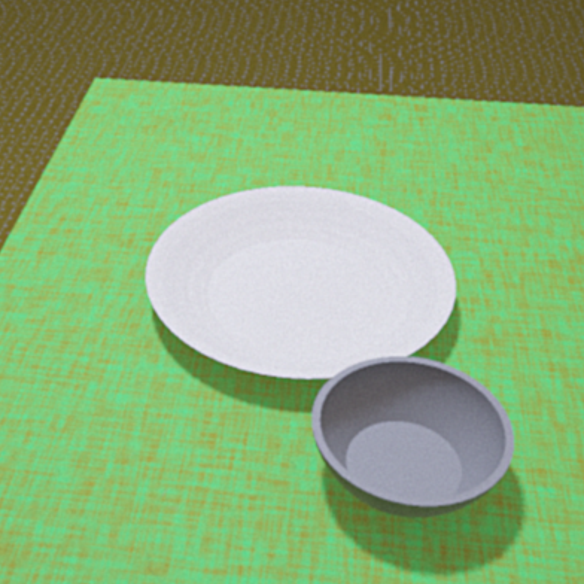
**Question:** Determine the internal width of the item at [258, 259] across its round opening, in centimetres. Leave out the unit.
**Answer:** 23

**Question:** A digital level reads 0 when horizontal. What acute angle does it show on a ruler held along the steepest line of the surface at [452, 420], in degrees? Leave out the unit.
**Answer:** 56

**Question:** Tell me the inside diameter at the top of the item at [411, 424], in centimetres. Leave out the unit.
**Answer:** 11

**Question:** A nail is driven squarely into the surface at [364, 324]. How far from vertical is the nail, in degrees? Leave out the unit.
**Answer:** 0

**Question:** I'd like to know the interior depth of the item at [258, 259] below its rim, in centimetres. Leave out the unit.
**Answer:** 2

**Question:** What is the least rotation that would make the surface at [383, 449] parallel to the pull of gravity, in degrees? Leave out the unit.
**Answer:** 90

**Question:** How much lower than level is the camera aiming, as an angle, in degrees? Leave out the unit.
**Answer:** 39

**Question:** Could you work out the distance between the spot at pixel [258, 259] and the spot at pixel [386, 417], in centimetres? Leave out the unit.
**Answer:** 19

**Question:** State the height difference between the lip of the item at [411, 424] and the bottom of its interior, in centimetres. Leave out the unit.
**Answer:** 4

